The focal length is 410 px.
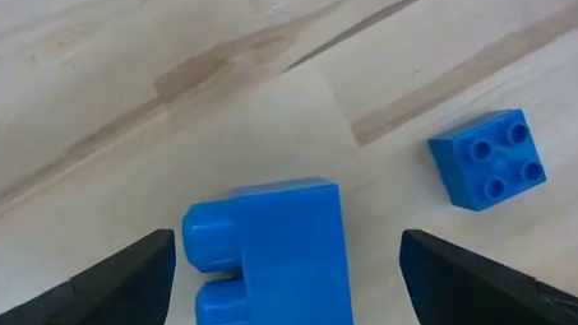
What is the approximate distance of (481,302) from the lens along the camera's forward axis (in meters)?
0.077

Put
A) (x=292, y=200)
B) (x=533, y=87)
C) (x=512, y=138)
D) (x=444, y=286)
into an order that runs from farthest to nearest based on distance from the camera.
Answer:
(x=533, y=87)
(x=512, y=138)
(x=292, y=200)
(x=444, y=286)

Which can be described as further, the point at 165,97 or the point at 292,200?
the point at 165,97

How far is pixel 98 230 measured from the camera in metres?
0.167

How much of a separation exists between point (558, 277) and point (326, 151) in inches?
4.92

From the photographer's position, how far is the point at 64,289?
0.222 feet

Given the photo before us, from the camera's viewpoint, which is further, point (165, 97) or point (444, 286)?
point (165, 97)

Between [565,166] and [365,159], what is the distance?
0.306ft

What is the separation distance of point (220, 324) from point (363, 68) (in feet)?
0.390

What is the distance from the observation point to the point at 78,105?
0.163m

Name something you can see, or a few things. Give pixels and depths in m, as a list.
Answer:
- tiny brick (488, 161): 0.165 m
- chunky brick (273, 270): 0.146 m

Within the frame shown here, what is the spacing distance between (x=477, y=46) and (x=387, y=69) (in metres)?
0.042

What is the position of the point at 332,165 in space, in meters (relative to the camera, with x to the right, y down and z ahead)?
(0.018, 0.001, 0.180)

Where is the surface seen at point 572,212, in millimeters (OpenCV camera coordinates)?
(129, 23, 199)

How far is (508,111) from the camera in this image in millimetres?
176

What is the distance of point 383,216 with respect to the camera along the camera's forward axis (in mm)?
185

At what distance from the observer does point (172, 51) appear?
167mm

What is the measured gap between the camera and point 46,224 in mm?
163
